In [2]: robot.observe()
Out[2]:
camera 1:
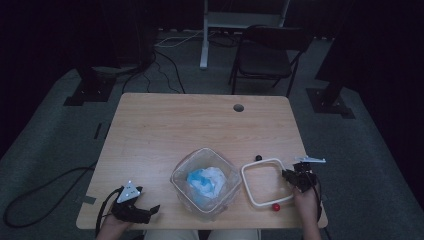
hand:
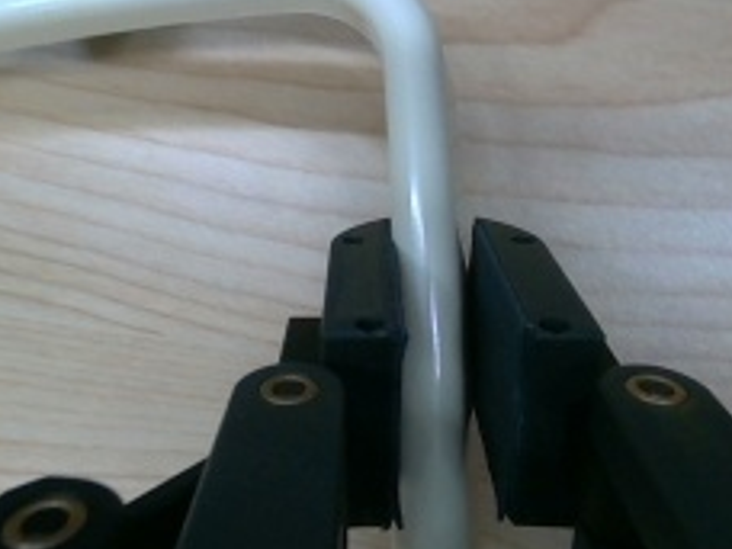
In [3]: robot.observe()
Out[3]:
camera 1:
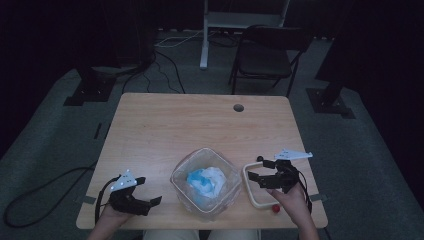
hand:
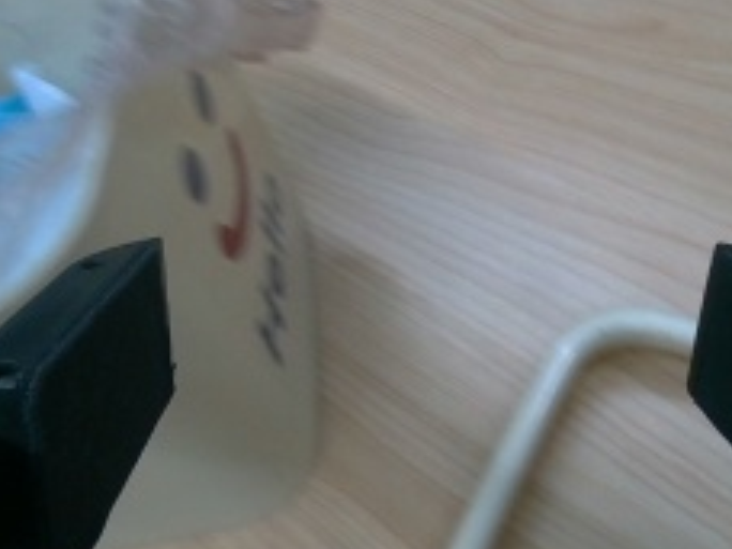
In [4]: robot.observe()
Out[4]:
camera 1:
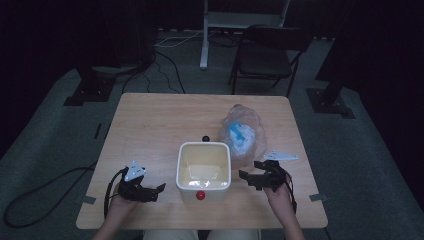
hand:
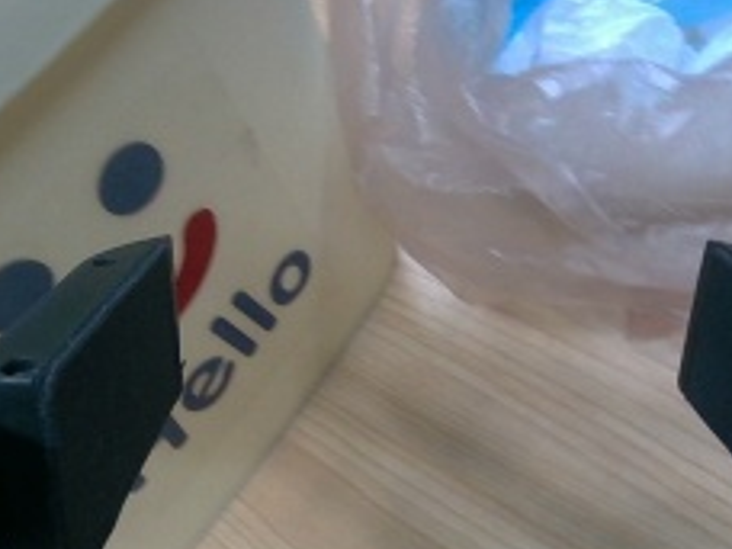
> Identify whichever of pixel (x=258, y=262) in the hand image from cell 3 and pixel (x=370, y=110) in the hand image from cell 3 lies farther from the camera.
Pixel (x=370, y=110) in the hand image from cell 3.
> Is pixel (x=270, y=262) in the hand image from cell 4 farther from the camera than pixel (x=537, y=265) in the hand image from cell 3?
Nope.
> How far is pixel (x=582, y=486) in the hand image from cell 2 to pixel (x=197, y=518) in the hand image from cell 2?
About 4cm.
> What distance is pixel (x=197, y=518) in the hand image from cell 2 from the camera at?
About 6cm.
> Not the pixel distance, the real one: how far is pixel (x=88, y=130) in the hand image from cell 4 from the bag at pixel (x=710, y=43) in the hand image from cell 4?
About 13cm.
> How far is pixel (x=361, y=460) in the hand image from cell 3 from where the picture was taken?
About 23cm.
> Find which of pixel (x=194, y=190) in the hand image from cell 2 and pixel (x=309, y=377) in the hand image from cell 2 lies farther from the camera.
Pixel (x=194, y=190) in the hand image from cell 2.
